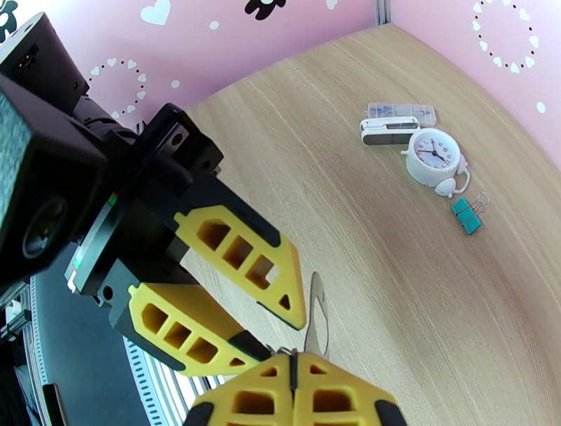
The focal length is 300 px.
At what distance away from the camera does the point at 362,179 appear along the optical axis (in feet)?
1.471

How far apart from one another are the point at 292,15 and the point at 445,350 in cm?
75.9

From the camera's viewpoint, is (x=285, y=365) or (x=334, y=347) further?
(x=334, y=347)

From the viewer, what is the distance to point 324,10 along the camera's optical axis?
607 mm

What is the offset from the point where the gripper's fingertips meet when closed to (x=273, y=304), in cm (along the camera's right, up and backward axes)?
(-0.9, 1.7, -1.8)

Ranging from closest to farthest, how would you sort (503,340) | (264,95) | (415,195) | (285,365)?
(285,365) < (503,340) < (415,195) < (264,95)

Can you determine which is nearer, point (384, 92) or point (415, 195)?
point (415, 195)

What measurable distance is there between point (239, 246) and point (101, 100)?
678 millimetres

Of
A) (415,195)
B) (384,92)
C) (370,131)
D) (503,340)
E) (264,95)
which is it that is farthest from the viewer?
(264,95)

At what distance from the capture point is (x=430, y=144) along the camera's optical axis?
1.361 feet

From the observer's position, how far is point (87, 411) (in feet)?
1.165

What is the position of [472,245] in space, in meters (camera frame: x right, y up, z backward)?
(0.263, -0.036, -0.366)

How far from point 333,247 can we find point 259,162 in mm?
199

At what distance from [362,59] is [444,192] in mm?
374

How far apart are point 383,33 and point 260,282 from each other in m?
0.757

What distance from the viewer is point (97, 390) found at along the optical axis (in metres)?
0.374

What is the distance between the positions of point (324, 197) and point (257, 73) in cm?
37.5

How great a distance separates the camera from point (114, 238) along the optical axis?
108 millimetres

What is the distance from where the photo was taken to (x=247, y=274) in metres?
0.110

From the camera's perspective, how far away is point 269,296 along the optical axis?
0.108 metres

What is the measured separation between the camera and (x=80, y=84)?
0.368 feet

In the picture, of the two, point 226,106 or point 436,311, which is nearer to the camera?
point 436,311

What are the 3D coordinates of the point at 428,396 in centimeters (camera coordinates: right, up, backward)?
(17.8, -22.8, -29.6)

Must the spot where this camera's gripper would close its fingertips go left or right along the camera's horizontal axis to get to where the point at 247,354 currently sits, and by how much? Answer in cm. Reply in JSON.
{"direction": "left", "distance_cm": 1.9}

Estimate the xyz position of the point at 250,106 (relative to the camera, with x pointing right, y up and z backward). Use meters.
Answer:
(-0.083, 0.233, -0.571)

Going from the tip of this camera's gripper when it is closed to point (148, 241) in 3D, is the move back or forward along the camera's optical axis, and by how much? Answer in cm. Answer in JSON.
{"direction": "forward", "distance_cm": 3.4}

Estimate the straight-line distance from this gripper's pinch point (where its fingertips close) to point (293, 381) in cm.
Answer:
1.9
